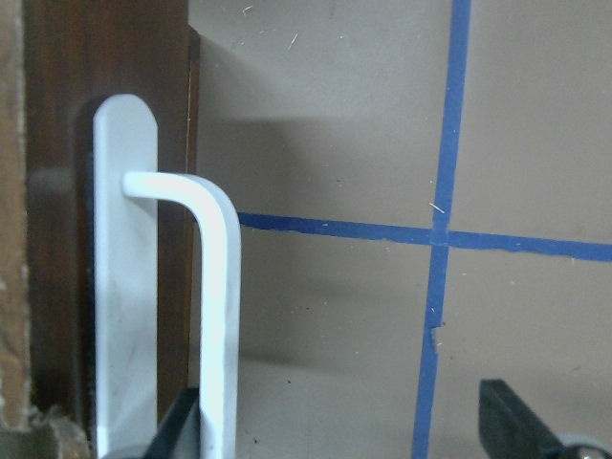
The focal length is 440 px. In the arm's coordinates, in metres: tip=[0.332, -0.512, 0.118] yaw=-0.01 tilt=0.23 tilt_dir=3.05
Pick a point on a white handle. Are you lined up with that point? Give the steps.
White handle: at (128, 186)
Spot straight below the gripper: (371, 310)
Error right in the image: about -0.058 m
Error up in the image: about 0.074 m
Image right, in the arm's axes = (cos(yaw), sin(yaw)) = (cos(-0.01), sin(-0.01)) = (1.000, -0.010)
Image up, in the arm's axes = (-sin(yaw), cos(yaw)) = (0.010, 1.000)
Move = error right * image right + error up * image up = -0.058 * (1.000, -0.010) + 0.074 * (0.010, 1.000) = (-0.057, 0.075) m
Goal = tip + move = (0.332, -0.512) + (-0.057, 0.075) = (0.275, -0.437) m
Length of the move = sqrt((-0.057)^2 + 0.075^2) = 0.094 m
Lined up (within 0.02 m)? 0.094 >= 0.02, so no
